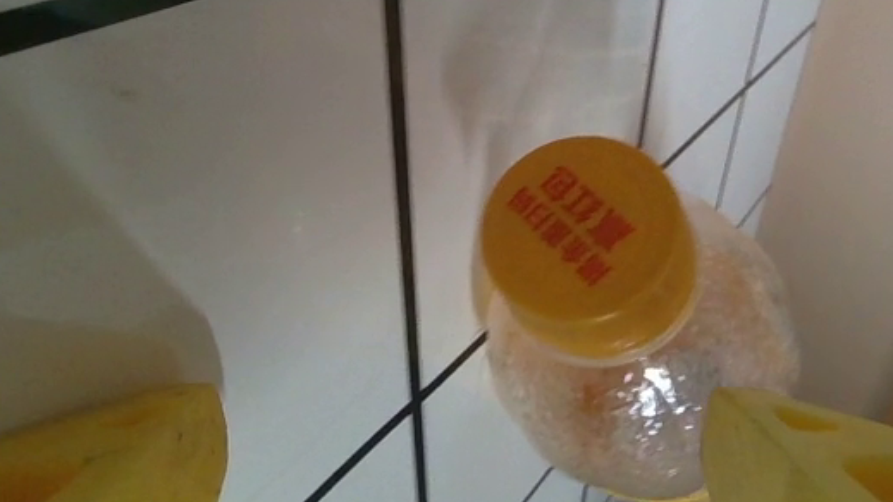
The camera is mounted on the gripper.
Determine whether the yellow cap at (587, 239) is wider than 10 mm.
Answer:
yes
